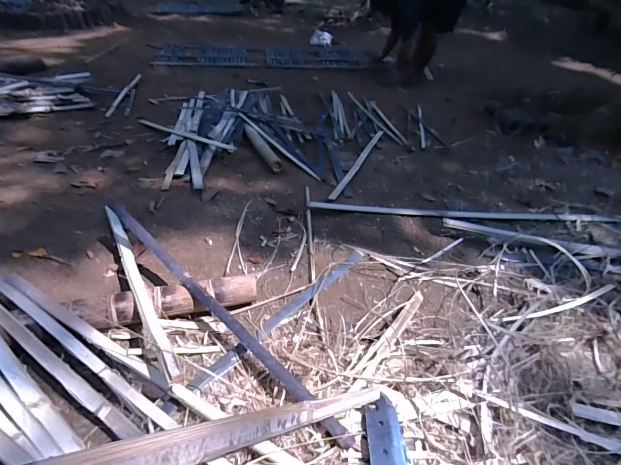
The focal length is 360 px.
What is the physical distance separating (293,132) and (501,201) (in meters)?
1.14

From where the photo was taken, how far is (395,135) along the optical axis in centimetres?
216.7

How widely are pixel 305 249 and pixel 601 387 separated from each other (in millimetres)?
832

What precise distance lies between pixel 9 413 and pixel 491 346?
98.7 cm

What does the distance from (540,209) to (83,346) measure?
1.69m

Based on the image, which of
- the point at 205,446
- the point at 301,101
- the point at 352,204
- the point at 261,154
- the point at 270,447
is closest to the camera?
the point at 205,446

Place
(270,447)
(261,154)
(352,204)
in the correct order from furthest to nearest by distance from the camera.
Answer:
1. (261,154)
2. (352,204)
3. (270,447)

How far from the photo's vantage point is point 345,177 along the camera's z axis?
1.63 meters

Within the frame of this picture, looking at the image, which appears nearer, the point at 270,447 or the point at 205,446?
the point at 205,446

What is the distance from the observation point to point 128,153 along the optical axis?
70.02 inches

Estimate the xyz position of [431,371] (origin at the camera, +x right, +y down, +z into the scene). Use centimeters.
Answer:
(28.1, 32.3, 82.5)

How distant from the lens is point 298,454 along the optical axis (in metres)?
0.68

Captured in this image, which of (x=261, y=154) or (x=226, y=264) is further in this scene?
(x=261, y=154)

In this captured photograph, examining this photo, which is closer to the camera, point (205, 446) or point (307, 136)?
point (205, 446)

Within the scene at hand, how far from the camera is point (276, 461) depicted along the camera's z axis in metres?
0.63

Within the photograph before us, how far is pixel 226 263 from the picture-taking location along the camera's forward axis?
108.9cm

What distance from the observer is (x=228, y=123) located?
202.3 centimetres

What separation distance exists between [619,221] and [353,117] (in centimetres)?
152.7

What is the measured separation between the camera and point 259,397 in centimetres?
74.5

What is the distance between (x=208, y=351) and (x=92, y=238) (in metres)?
0.63

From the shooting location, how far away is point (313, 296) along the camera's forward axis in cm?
96.5

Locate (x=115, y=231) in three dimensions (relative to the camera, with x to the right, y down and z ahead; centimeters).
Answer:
(-62.2, -0.4, 113.4)

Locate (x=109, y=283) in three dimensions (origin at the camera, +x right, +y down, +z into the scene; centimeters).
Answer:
(-55.6, 14.2, 98.7)
